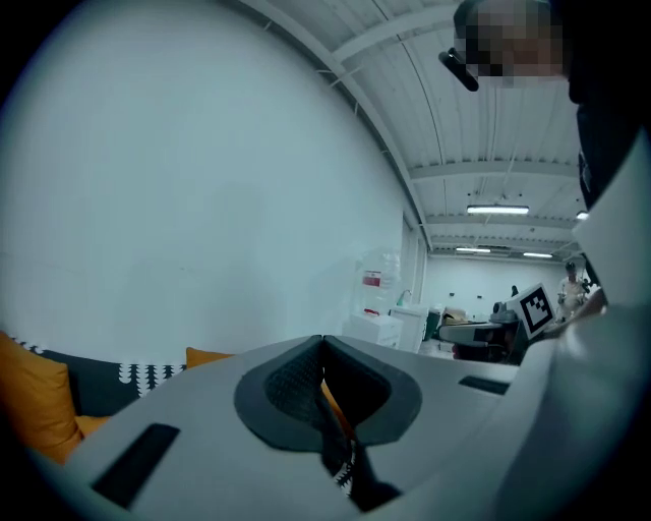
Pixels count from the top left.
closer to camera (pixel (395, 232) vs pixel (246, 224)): pixel (246, 224)
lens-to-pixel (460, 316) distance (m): 3.01
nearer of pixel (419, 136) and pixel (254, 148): pixel (254, 148)
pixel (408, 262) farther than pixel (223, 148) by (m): 2.90
